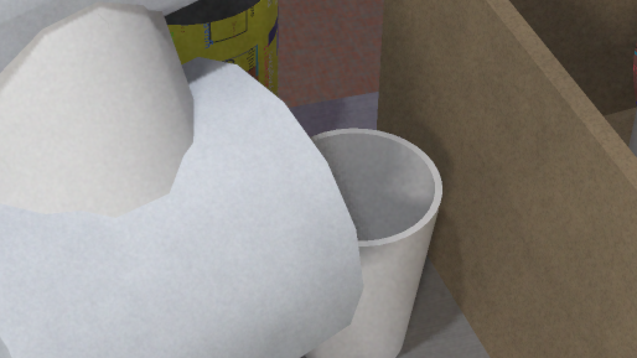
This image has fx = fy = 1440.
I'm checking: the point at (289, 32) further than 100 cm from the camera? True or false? true
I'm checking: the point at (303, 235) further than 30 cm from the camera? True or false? true
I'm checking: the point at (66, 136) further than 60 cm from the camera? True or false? false
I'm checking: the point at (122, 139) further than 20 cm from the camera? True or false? true
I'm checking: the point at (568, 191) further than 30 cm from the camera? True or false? true
